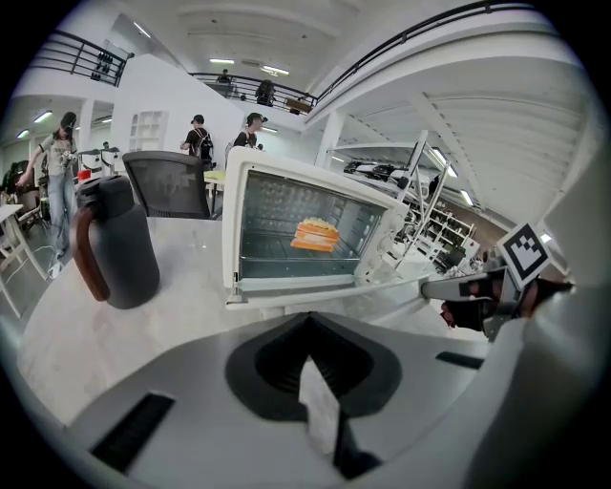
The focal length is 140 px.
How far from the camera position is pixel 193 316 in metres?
0.200

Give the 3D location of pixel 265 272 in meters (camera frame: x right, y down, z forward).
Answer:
(-0.093, 0.071, 0.325)

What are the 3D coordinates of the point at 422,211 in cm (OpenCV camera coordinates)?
(126.6, -33.5, 129.0)

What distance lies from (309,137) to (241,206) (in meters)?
5.704

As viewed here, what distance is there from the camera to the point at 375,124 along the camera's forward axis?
2588mm

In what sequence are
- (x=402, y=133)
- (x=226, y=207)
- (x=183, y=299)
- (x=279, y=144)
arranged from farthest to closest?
(x=279, y=144)
(x=402, y=133)
(x=183, y=299)
(x=226, y=207)

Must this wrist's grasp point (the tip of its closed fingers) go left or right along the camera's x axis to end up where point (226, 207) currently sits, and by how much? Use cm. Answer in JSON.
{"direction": "left", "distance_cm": 11.9}

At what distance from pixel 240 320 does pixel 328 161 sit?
3039 millimetres

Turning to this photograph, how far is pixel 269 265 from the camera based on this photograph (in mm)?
352

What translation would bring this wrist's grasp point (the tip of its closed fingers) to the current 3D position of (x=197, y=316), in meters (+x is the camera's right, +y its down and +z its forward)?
(-0.201, 0.079, 0.093)

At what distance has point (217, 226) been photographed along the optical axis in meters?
0.499

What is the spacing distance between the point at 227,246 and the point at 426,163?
1.974 meters

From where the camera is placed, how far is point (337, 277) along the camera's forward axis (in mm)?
385

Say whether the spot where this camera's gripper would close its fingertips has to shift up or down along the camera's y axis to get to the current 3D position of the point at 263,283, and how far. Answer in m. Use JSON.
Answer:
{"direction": "down", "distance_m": 0.034}

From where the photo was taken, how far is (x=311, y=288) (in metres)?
0.348

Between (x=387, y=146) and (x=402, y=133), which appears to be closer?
(x=387, y=146)

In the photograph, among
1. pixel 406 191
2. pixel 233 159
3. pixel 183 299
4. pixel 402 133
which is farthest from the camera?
pixel 402 133

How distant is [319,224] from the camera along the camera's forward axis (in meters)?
0.331

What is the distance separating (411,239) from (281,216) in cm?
163.9

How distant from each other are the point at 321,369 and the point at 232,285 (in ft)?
0.765

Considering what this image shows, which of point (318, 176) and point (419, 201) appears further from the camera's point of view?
point (419, 201)

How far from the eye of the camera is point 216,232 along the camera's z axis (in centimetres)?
46.1

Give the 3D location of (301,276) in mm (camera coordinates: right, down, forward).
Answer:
(-11, 85, 352)

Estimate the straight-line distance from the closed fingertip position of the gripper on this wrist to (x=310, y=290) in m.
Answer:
0.244

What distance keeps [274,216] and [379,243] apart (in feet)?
1.090

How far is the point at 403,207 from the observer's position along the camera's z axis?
1.056ft

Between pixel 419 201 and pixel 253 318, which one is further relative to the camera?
pixel 419 201
